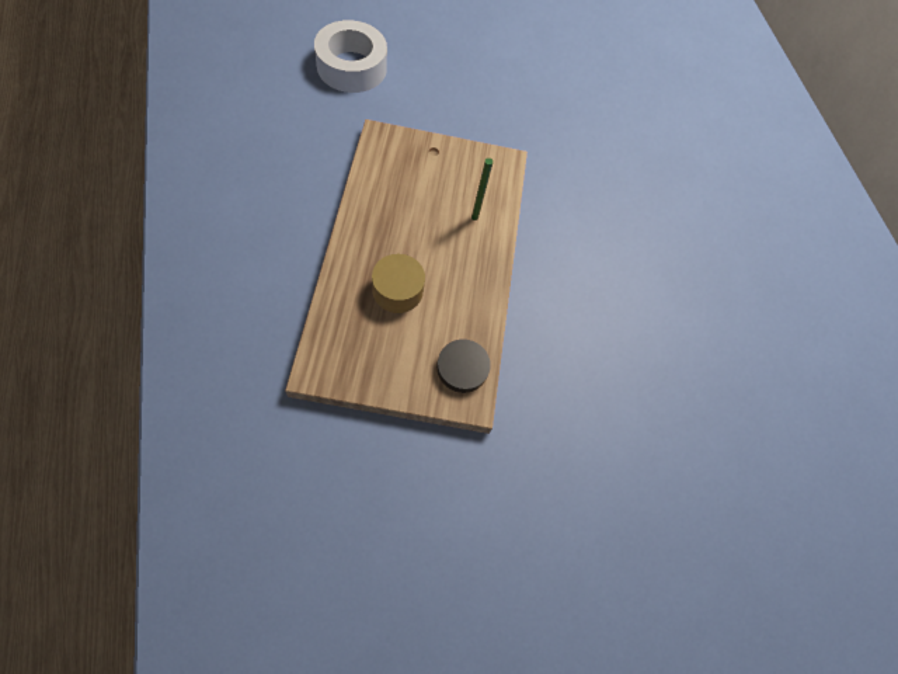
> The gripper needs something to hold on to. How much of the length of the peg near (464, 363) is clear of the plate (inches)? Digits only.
0.3
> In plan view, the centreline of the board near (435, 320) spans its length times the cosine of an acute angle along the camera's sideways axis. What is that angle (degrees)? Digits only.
81
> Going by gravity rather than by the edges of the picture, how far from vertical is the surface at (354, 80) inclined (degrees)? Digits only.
0
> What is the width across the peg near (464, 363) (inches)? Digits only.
1.2
